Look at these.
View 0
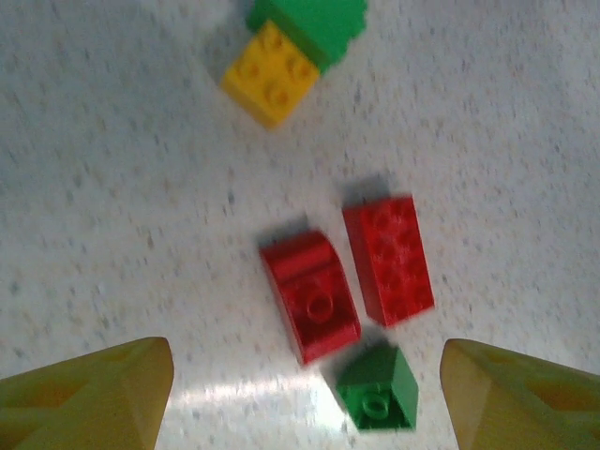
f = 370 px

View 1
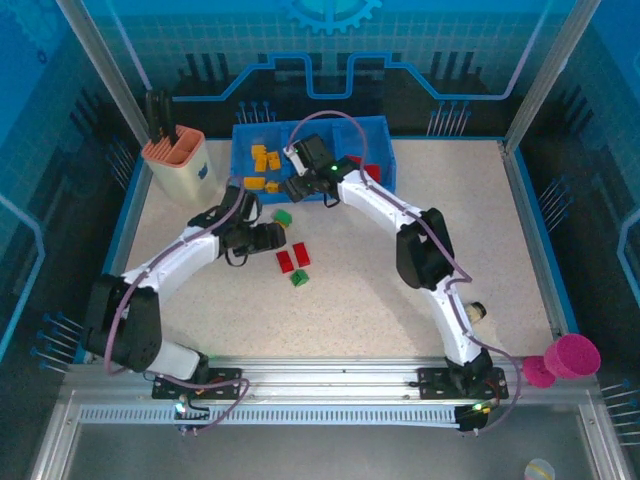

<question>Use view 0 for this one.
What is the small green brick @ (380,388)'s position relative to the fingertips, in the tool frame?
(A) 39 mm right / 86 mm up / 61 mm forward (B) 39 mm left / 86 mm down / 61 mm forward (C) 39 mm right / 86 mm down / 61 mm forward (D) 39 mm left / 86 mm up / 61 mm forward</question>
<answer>C</answer>
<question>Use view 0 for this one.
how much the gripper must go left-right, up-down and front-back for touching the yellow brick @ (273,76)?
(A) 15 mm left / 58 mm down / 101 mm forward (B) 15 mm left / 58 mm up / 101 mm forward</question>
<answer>B</answer>
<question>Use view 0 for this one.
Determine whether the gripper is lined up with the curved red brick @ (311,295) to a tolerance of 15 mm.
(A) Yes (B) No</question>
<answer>B</answer>
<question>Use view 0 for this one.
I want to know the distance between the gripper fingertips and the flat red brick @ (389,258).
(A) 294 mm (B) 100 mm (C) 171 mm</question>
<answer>B</answer>
